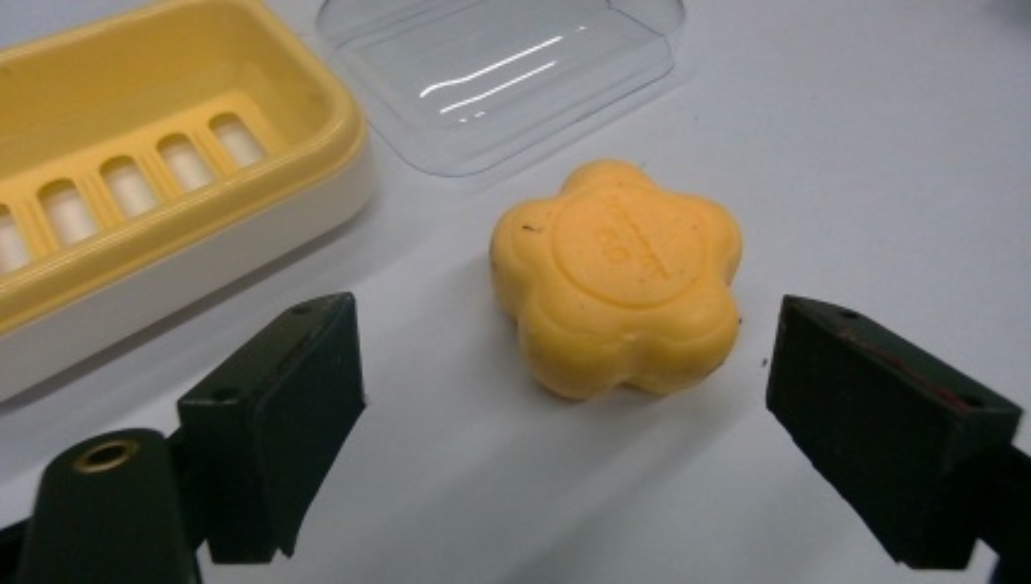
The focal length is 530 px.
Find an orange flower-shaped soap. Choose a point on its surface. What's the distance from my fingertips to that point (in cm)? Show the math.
Where the fingertips would meet: pixel (560, 327), depth ~ 11.4 cm
Orange flower-shaped soap: pixel (621, 278), depth ~ 12.0 cm
Ahead = object depth - fingertip depth = 12.0 - 11.4 = 0.6 cm
Right of the fingertips ~ 1.4 cm
Down from the fingertips ~ -1.1 cm
Distance = sqrt(ahead**2 + right**2 + down**2) = sqrt(0.6**2 + 1.4**2 + (-1.1)**2) = 1.9 cm
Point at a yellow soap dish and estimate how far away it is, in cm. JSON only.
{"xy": [132, 171], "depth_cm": 16.8}
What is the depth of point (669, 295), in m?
0.12
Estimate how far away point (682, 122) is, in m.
0.20
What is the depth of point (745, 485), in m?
0.13
